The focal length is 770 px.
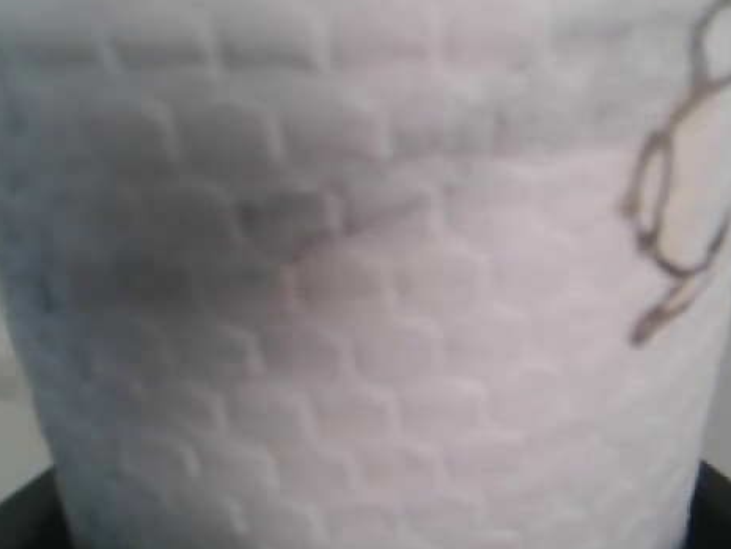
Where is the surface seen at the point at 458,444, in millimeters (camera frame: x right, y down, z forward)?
(8, 14, 63)

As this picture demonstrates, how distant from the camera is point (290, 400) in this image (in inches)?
2.42

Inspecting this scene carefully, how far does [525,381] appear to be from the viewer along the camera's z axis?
2.47 inches

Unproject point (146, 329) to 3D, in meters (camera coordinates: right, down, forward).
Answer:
(-0.017, 0.004, 0.061)

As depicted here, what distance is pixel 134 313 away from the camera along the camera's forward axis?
0.061m

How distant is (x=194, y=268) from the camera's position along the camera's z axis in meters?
0.058

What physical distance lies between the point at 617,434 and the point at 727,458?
0.733m

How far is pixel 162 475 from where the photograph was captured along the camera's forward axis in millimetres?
67

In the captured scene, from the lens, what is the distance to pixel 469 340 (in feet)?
0.197

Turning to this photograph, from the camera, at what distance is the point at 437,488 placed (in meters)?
0.065

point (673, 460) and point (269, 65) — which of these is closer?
point (269, 65)

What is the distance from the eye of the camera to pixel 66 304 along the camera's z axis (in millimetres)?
63

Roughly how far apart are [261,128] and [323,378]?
0.020 metres

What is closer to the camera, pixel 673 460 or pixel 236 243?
pixel 236 243

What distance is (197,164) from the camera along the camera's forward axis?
2.16 inches

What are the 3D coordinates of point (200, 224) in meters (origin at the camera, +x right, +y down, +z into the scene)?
(-0.012, -0.004, 0.057)
